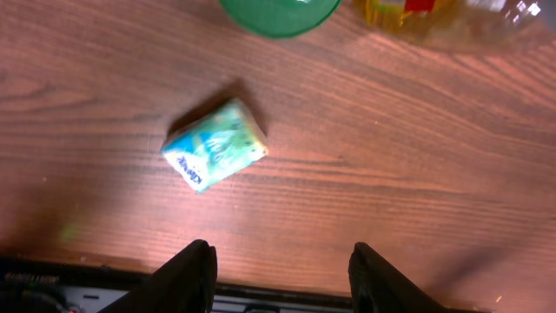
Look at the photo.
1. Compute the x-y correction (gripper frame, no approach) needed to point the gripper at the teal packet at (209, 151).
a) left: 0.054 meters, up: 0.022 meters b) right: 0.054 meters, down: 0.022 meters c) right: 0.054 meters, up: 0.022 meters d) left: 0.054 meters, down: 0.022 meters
d
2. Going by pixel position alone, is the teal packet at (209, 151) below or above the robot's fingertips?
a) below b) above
b
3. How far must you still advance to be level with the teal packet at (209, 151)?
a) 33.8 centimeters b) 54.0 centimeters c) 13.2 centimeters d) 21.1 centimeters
c
